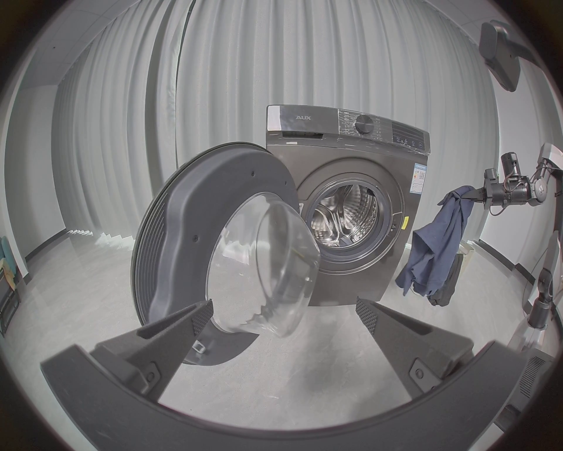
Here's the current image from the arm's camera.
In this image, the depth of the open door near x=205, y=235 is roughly 164 millimetres.
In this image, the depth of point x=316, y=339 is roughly 544 millimetres.
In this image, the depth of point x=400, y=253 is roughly 556 millimetres.
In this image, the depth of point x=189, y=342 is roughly 66 millimetres.
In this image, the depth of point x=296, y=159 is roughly 431 millimetres.
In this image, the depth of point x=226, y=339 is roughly 213 millimetres.
